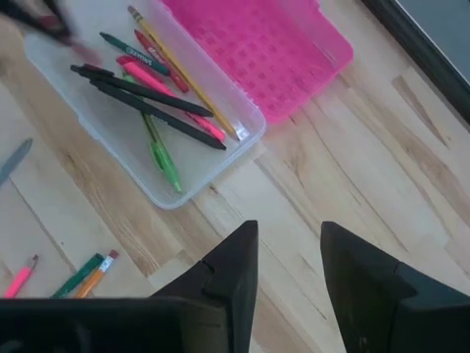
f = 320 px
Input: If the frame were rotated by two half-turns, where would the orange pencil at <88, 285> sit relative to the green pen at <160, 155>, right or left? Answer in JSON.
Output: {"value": "left"}
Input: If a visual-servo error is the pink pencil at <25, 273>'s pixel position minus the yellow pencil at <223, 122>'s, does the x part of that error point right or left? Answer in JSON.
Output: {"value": "left"}
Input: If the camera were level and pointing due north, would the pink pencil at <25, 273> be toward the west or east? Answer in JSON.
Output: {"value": "west"}
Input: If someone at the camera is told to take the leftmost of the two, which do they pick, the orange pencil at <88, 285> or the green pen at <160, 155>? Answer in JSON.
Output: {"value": "the orange pencil"}
